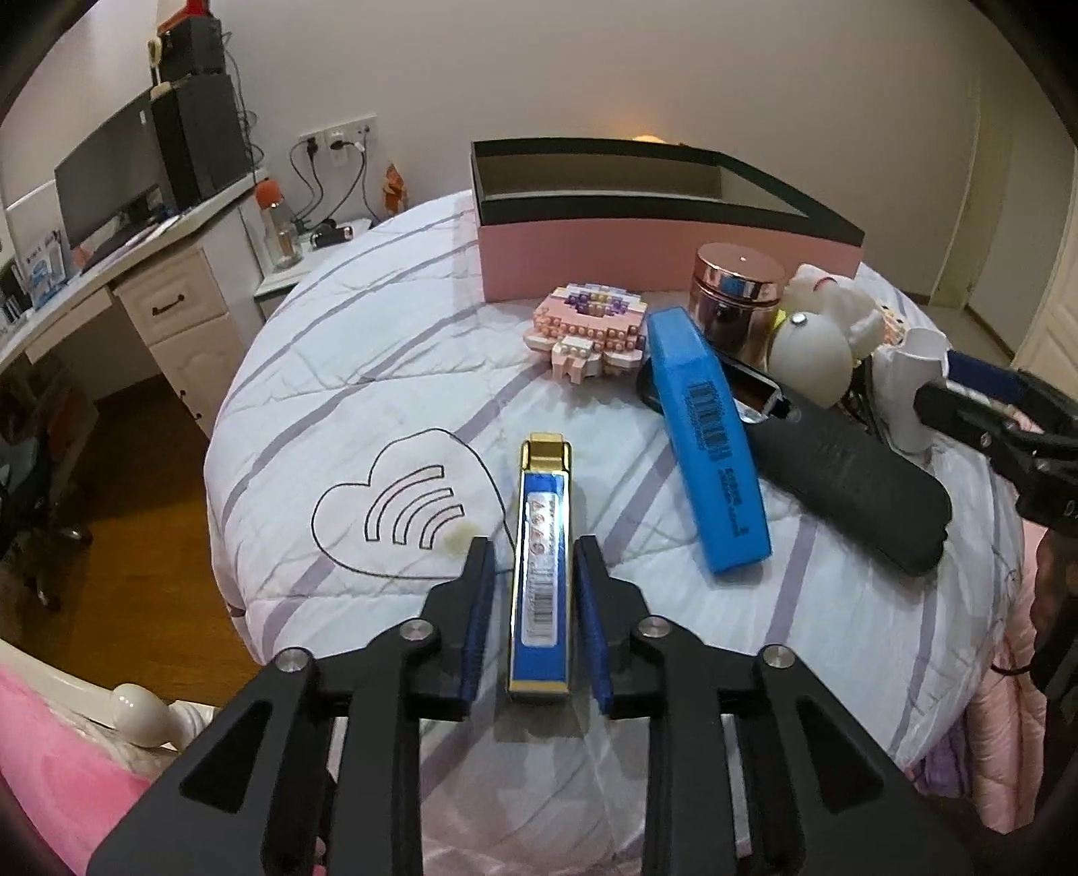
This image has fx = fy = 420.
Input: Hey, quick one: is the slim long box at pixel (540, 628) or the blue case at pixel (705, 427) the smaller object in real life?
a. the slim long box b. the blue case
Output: a. the slim long box
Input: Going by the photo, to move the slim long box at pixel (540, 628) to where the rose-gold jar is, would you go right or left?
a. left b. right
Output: b. right
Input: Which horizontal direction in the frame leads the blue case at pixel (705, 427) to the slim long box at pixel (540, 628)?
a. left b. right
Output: a. left
